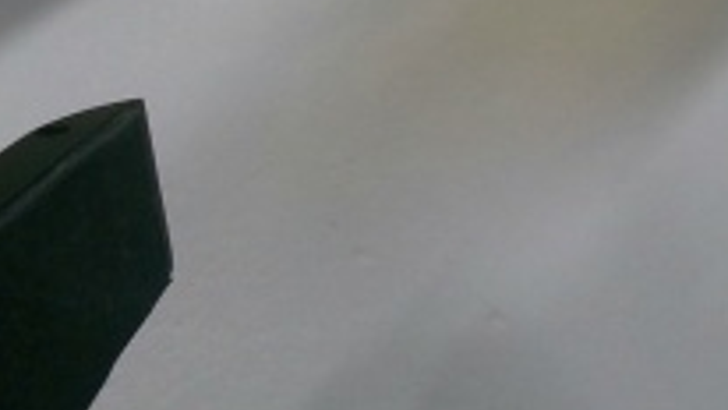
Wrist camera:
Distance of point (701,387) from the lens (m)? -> About 0.131 meters
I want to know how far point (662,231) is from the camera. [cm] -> About 14.6 centimeters
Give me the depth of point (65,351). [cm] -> About 7.9 centimeters
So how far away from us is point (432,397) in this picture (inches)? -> About 5.4 inches
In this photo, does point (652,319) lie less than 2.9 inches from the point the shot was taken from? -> No
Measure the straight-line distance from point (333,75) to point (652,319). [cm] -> About 8.7 centimeters
